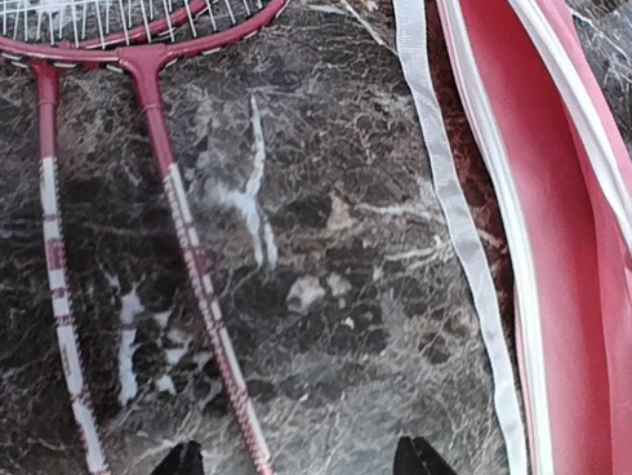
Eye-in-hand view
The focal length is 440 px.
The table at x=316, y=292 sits 17.4 centimetres from the camera.
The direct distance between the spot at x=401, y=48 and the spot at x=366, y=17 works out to 2.5 centimetres.
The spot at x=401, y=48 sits 21.8 centimetres from the camera.
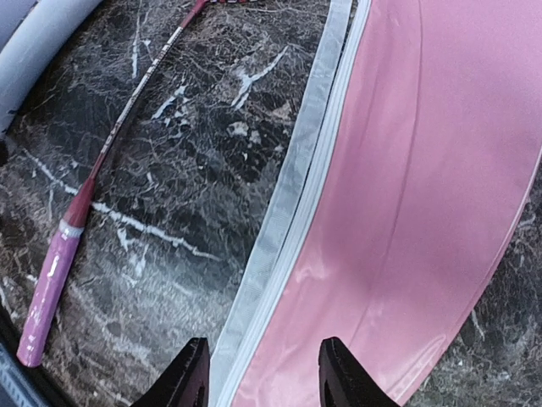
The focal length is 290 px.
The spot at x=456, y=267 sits 17.0 centimetres from the camera.
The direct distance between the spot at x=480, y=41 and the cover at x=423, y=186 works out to 14.9 centimetres.
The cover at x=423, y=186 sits 17.5 centimetres from the camera.
